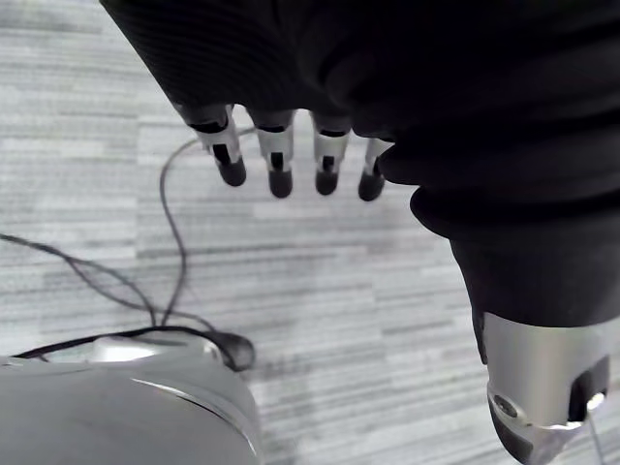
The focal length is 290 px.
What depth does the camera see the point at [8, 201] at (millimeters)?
474 millimetres

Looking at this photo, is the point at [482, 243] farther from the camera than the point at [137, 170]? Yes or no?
no

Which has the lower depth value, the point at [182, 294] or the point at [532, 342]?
the point at [532, 342]

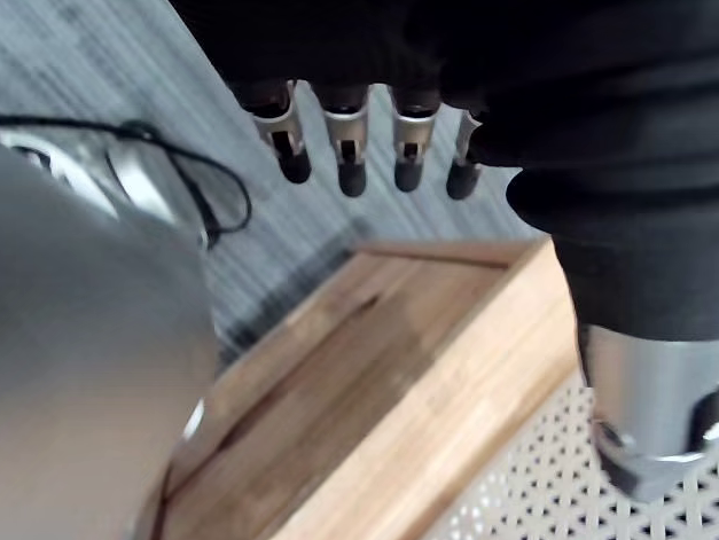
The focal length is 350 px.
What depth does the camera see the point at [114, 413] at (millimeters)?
128 millimetres

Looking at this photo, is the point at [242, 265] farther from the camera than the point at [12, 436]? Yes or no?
yes

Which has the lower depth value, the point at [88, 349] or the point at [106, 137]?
the point at [88, 349]

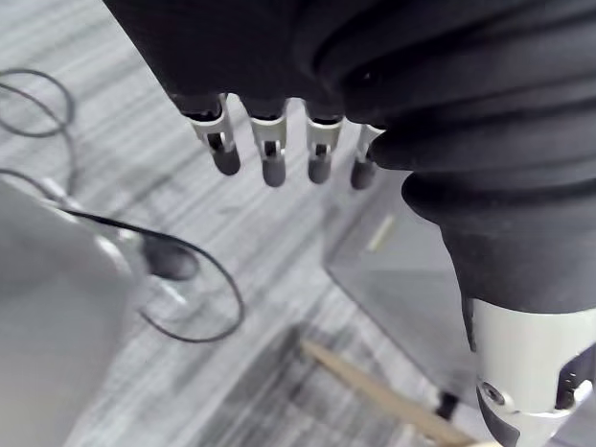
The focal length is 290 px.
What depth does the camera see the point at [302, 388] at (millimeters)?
634 millimetres

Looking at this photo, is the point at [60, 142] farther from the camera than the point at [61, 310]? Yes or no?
yes

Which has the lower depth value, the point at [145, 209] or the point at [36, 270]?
the point at [36, 270]

